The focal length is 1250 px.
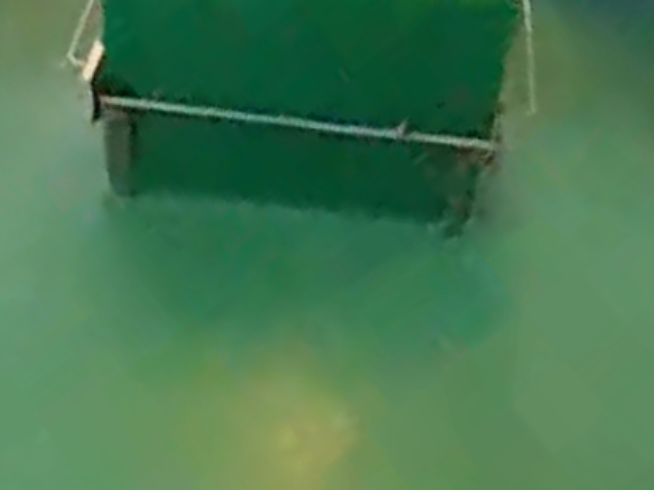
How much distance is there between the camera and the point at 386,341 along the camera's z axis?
6.292 ft

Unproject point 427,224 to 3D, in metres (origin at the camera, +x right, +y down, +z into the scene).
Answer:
(0.155, -0.032, 1.929)

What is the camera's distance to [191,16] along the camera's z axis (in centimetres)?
177.7

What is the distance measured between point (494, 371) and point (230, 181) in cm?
51.6

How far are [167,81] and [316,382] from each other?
50.1 cm

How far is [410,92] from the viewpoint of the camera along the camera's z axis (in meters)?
1.787

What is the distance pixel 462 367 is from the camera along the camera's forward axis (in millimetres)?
1965

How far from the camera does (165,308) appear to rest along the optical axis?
6.228ft

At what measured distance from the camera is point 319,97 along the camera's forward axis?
1810 mm

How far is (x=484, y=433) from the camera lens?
194.3 cm

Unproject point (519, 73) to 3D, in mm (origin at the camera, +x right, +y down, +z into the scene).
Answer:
(278, -248, 1818)

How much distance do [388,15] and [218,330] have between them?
53.3 cm

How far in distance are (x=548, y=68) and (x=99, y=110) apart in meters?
1.140

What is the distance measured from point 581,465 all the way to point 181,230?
2.415ft

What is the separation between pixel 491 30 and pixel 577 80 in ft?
2.994

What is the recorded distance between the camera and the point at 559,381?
203.6 cm

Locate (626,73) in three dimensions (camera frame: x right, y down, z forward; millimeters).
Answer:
(618, -354, 2608)

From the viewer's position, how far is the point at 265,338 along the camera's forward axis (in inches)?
74.14
